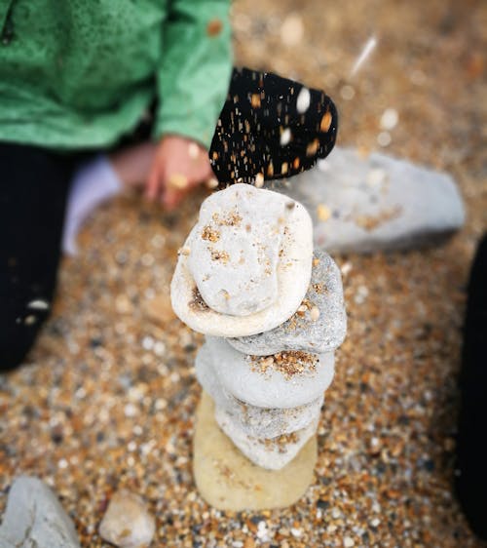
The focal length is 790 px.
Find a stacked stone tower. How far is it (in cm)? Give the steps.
Location: (259, 342)
Edges: (253, 187), (259, 506)
Size in pixels = √((259 - 253)² + (506 - 187)²) = 319 px
Real size ≈ 29.7 cm
Distance from the camera = focal length · real size / size in pixels = 790 · 29.7 / 319 = 73.6 cm
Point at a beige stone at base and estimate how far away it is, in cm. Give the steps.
Location: (241, 473)
Edges: (194, 450), (303, 493)
Size in pixels = √((303 - 194)² + (493 - 450)²) = 117 px
Real size ≈ 13.2 cm
Distance from the camera = focal length · real size / size in pixels = 790 · 13.2 / 117 = 89.1 cm
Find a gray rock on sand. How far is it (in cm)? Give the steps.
Location: (376, 202)
Edges: (273, 186), (464, 212)
Size in pixels = √((464 - 273)² + (212 - 186)²) = 193 px
Real size ≈ 26.1 cm
Distance from the camera = focal length · real size / size in pixels = 790 · 26.1 / 193 = 106.8 cm
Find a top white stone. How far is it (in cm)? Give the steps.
Location: (243, 262)
Edges: (199, 331), (284, 196)
Size in pixels = √((284 - 199)² + (331 - 196)²) = 160 px
Real size ≈ 14.2 cm
Distance from the camera = focal length · real size / size in pixels = 790 · 14.2 / 160 = 70.1 cm
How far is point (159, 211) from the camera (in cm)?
117.8
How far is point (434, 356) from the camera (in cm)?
103.1
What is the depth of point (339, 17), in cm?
140.3
